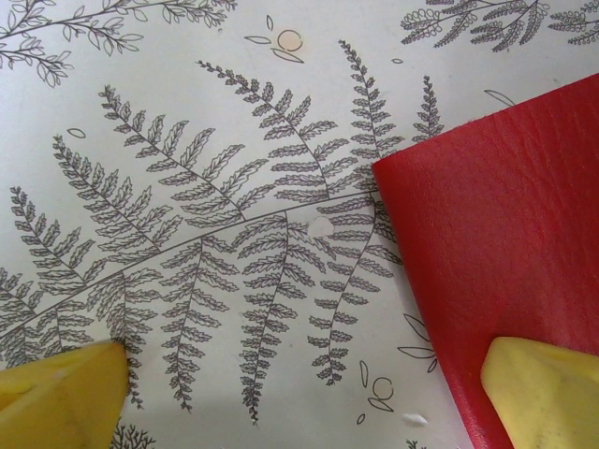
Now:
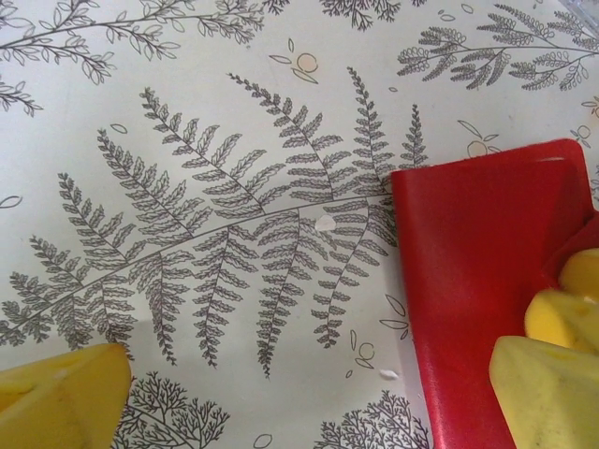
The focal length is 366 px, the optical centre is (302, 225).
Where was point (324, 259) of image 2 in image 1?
[321, 272]
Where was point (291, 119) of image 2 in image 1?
[273, 106]
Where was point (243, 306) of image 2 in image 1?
[222, 333]
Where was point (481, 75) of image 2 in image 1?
[511, 33]
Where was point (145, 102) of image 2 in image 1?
[105, 101]
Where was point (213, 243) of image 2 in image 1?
[184, 258]
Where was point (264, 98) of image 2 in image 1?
[240, 85]
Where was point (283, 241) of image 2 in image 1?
[268, 252]
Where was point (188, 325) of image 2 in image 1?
[156, 359]
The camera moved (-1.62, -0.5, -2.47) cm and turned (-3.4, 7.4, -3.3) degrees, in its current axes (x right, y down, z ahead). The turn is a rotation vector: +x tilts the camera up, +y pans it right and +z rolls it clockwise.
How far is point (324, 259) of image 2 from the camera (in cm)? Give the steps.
Match in image 1: (321, 272)
Lens distortion: small
With the camera's turn undone = (321, 272) rotated by (3.4, -7.4, 3.3) degrees = (272, 250)
Disparity in x = 272 - 324 = -52 px
Pixels from centre = 272 - 302 = -30 px
Depth = (focal length · move right - pixels from centre · move ahead) / disparity = (366 · (-1.62) - (-30) · (-2.47)) / (-52) = (-592.92 - 74.1) / (-52) = -667.02 / (-52) = 12.8 cm
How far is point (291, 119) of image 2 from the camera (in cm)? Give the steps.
Match in image 1: (273, 106)
Lens distortion: small
With the camera's turn undone = (273, 106) rotated by (3.4, -7.4, 3.3) degrees = (231, 76)
Disparity in x = 231 - 291 = -60 px
Pixels from centre = 231 - 302 = -71 px
Depth = (focal length · move right - pixels from centre · move ahead) / disparity = (366 · (-1.62) - (-71) · (-2.47)) / (-60) = (-592.92 - 175.37) / (-60) = -768.29 / (-60) = 12.8 cm
